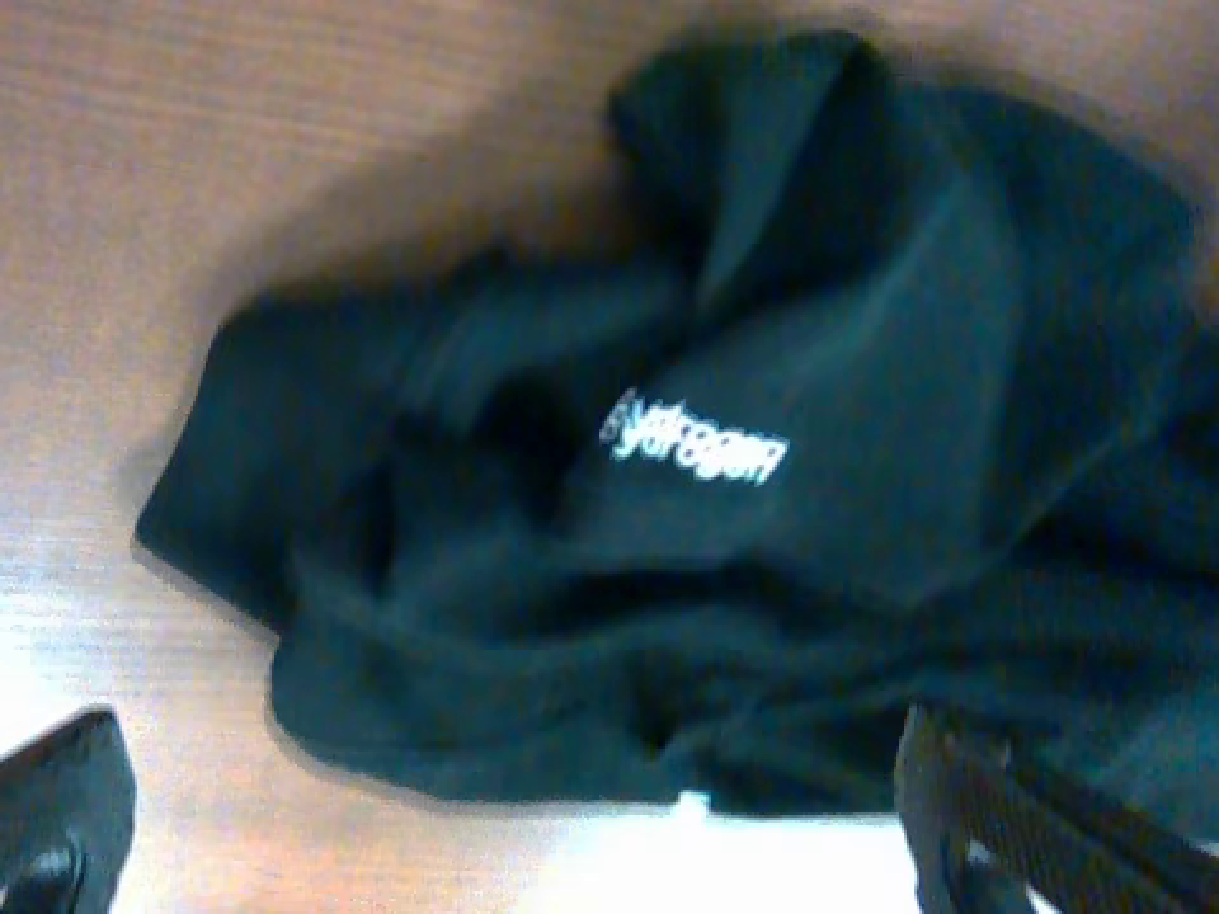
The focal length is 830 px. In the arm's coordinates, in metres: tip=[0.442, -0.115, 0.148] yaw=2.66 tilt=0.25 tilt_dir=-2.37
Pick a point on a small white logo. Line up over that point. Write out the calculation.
Small white logo: at (651, 430)
Going straight down, the gripper lands at: (482, 503)
Offset right in the picture ≈ 0.038 m
Offset up in the picture ≈ 0.020 m
Picture right, in the arm's axes = (cos(yaw), sin(yaw)) = (cos(2.66), sin(2.66)) = (-0.886, 0.463)
Picture up, in the arm's axes = (-sin(yaw), cos(yaw)) = (-0.463, -0.886)
Move = offset right * picture right + offset up * picture up = 0.038 * (-0.886, 0.463) + 0.020 * (-0.463, -0.886) = (-0.043, 0.000) m
Target = tip + move = (0.442, -0.115) + (-0.043, 0.000) = (0.399, -0.115) m
Length of the move = sqrt((-0.043)^2 + 0.000^2) = 0.043 m
Already lined up (within 0.02 m)? 0.043 >= 0.02, so no
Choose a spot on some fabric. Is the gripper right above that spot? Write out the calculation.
Fabric: at (791, 473)
Going straight down, the gripper lands at: (482, 503)
Offset right in the picture ≈ 0.078 m
Offset up in the picture ≈ 0.006 m
Picture right, in the arm's axes = (cos(yaw), sin(yaw)) = (cos(2.66), sin(2.66)) = (-0.886, 0.463)
Picture up, in the arm's axes = (-sin(yaw), cos(yaw)) = (-0.463, -0.886)
Move = offset right * picture right + offset up * picture up = 0.078 * (-0.886, 0.463) + 0.006 * (-0.463, -0.886) = (-0.072, 0.031) m
Target = tip + move = (0.442, -0.115) + (-0.072, 0.031) = (0.370, -0.084) m
Length of the move = sqrt((-0.072)^2 + 0.031^2) = 0.078 m
Lined up (within 0.02 m)? 0.078 >= 0.02, so no
